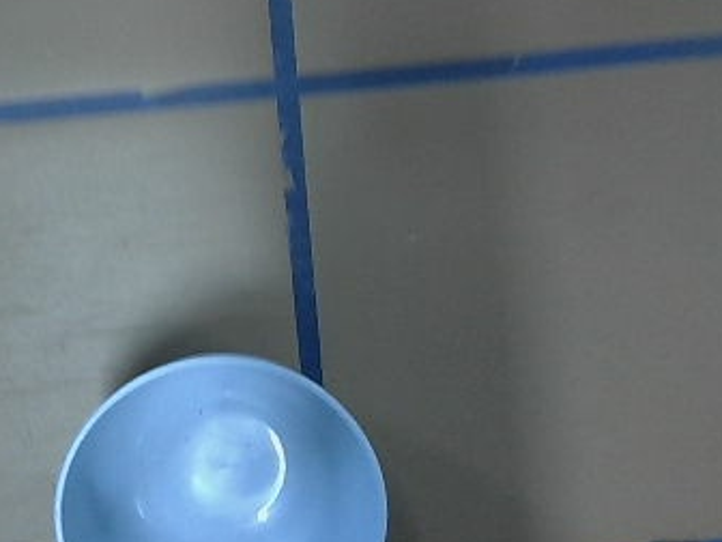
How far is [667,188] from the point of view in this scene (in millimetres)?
458

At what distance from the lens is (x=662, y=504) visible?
0.502 meters

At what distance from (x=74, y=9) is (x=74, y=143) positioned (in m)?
0.057

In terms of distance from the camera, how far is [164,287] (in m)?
0.450

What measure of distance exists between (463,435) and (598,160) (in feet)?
0.463

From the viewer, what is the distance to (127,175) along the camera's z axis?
435mm

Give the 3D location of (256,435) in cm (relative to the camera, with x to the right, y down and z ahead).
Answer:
(-4.8, 7.5, 46.3)

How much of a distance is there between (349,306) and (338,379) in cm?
3.6

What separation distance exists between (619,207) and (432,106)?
96 mm

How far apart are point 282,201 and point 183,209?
0.044 meters

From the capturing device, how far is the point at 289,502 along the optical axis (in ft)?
1.531

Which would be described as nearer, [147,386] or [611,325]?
[147,386]

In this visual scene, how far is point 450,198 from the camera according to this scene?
1.479 ft

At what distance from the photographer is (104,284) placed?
447 mm

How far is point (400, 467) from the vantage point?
0.485 metres

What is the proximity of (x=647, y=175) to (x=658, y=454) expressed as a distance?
0.135 metres

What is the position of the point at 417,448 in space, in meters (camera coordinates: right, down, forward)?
(0.026, 0.083, 0.483)

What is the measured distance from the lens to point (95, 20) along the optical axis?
416 millimetres

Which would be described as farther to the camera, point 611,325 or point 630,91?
point 611,325

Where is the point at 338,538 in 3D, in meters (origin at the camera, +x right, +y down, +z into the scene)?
(-0.010, 0.116, 0.446)
